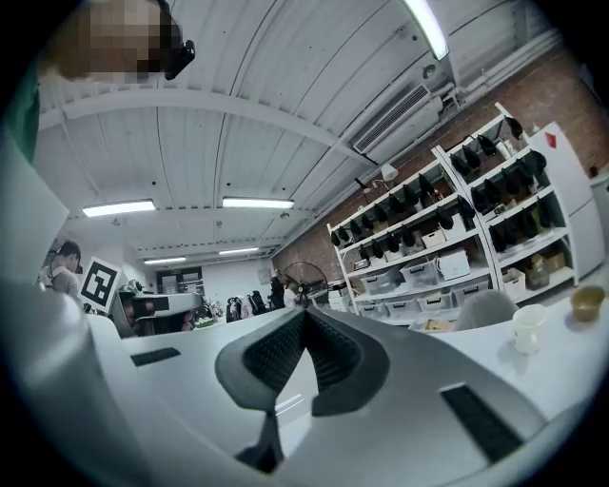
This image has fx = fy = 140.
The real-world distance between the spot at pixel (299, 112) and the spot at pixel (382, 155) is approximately 1.6 m.
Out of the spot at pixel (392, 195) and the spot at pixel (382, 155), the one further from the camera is the spot at pixel (382, 155).
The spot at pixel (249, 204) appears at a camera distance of 2.5 m.
